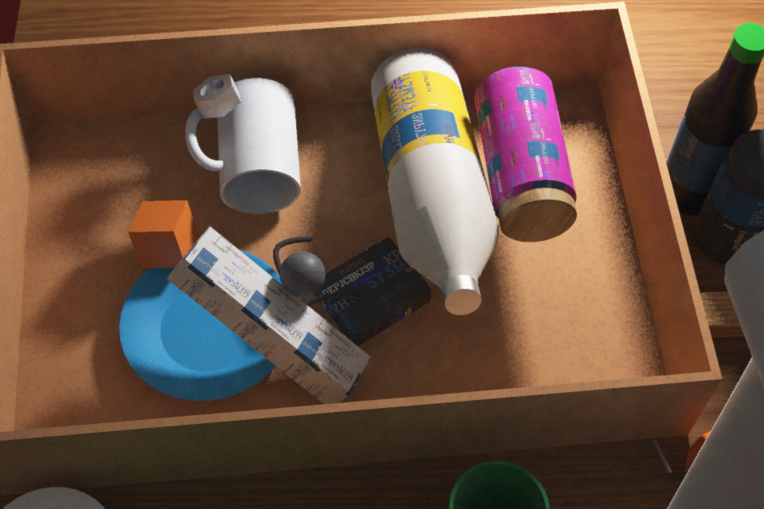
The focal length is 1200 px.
(1) Range to the point at (x=480, y=40) in inches?
Solution: The camera is 46.4 inches from the point at (x=480, y=40).
(2) Please identify which of the point at (x=303, y=429) and the point at (x=451, y=75) is nearest the camera.
Solution: The point at (x=303, y=429), I think.
(3) how far between the bottle located at (x=715, y=119) and the block located at (x=162, y=233)
(in inches)
Solution: My estimate is 19.8 inches.
(4) Give me the range from the camera to the bottle located at (x=715, y=119). (in inches)
Solution: Around 41.6 inches.
